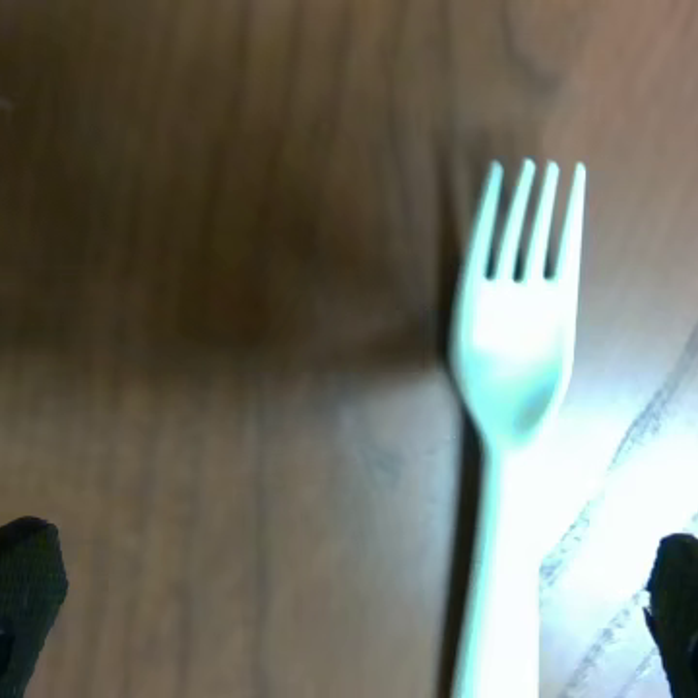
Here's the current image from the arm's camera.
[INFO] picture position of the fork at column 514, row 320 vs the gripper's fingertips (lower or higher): Higher.
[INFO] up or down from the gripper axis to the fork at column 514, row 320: Up.
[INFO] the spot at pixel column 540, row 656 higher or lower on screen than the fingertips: Lower.
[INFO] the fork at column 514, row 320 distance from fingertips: 63 millimeters.
